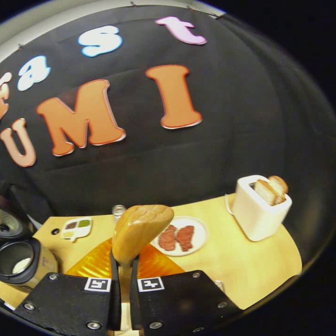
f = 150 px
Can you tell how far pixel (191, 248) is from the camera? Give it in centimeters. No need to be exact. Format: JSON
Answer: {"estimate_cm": 43}
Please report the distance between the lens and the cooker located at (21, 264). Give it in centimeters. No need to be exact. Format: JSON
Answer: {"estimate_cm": 22}
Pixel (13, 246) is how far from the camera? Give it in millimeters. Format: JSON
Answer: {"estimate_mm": 224}
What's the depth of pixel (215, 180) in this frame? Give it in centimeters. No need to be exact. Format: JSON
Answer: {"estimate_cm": 71}
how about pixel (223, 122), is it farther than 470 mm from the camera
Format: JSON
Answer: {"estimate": true}
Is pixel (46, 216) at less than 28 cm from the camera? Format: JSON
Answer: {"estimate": false}
